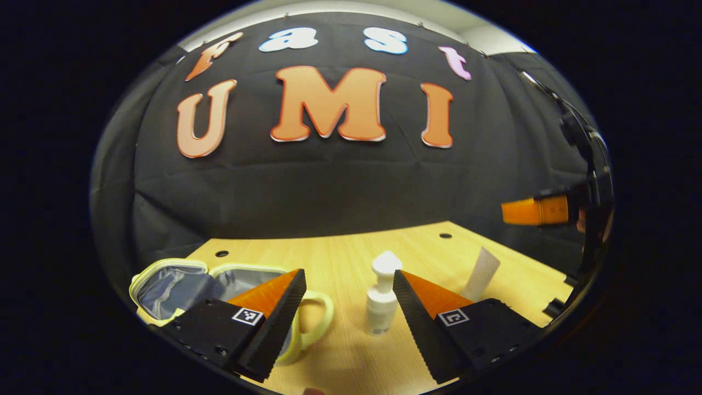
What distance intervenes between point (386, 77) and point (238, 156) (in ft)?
2.062

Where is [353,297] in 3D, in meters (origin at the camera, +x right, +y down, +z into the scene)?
(0.008, 0.258, 0.356)

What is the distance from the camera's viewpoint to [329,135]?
21.26 inches

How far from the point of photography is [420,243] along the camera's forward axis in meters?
0.600

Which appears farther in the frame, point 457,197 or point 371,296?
point 457,197

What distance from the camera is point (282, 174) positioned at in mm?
554

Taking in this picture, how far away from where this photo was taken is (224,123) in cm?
43.4

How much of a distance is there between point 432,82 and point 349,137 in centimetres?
49.2

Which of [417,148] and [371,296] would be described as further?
[417,148]

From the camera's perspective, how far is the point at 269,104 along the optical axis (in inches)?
17.95

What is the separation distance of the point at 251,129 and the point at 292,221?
404 mm

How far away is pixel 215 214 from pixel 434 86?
108.5 cm

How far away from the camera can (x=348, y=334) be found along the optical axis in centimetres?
24.5

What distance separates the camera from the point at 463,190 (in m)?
0.734

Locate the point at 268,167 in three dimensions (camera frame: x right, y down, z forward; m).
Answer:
(-0.274, -0.128, 0.535)

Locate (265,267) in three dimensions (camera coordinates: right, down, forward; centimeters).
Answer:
(-20.5, 18.4, 36.0)

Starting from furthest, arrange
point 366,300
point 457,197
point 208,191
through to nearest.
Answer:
point 457,197, point 208,191, point 366,300

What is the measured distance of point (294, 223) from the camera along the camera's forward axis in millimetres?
627

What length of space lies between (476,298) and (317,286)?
37.7 cm

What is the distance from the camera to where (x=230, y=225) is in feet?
1.889

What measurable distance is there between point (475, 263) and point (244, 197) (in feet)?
2.744

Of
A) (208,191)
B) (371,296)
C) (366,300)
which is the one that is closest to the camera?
(371,296)
